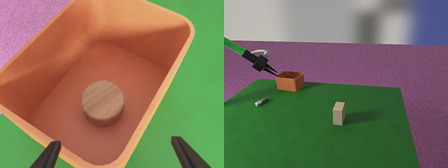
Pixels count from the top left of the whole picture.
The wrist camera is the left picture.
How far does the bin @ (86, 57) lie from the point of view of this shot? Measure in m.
0.253 metres.
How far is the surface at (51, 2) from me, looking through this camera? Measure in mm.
1269 millimetres.
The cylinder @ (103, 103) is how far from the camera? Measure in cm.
19.7 centimetres.
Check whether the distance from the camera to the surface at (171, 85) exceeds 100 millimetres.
Yes.
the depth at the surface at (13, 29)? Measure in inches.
45.9 inches.
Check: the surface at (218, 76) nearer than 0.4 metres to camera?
Yes.
